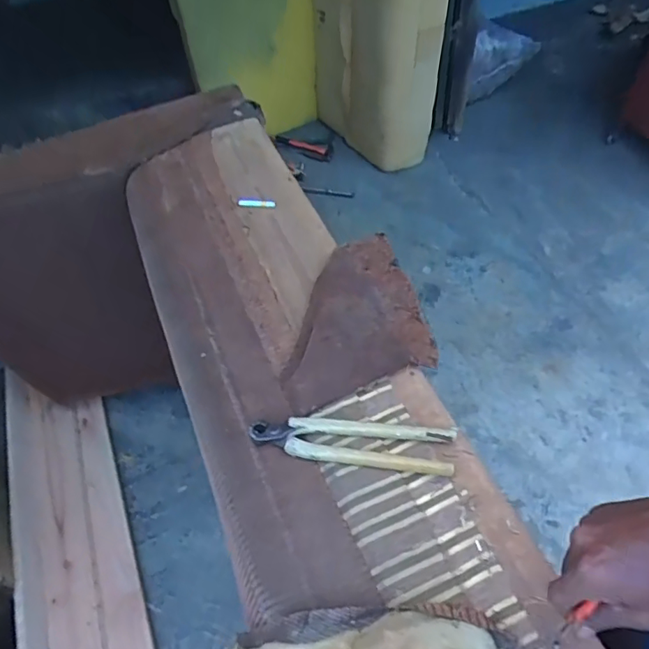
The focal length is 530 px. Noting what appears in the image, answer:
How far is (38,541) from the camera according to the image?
1236 millimetres

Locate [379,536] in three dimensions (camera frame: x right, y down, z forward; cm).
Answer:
(5.5, 21.0, 52.6)

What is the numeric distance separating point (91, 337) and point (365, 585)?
0.832 m

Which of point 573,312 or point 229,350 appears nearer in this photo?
point 229,350

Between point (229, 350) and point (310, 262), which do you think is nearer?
point (229, 350)

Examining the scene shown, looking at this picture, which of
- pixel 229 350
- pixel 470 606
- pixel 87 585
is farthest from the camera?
pixel 87 585

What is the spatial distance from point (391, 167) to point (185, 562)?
1541 millimetres

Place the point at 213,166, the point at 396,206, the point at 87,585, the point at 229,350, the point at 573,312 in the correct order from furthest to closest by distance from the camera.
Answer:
the point at 396,206
the point at 573,312
the point at 87,585
the point at 213,166
the point at 229,350

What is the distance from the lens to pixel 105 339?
3.659ft

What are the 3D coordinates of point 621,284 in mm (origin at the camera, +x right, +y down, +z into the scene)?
(952, -129, 1700)

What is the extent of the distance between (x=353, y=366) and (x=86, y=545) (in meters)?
0.989

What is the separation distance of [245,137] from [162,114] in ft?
0.497

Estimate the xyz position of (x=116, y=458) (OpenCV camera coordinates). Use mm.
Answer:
(-551, 356, 1406)

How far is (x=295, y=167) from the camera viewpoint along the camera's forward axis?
1.946 metres

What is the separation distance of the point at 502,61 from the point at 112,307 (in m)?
1.830

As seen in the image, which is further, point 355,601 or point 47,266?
point 47,266

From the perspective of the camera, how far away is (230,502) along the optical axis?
22.37 inches

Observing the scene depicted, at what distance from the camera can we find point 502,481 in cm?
135.3

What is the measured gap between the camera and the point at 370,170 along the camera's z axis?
1960 millimetres

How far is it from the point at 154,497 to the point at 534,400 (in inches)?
41.21

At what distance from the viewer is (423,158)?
2.008 meters

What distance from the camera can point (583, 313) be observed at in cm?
167.0

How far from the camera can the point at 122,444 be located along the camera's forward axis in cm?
142.4
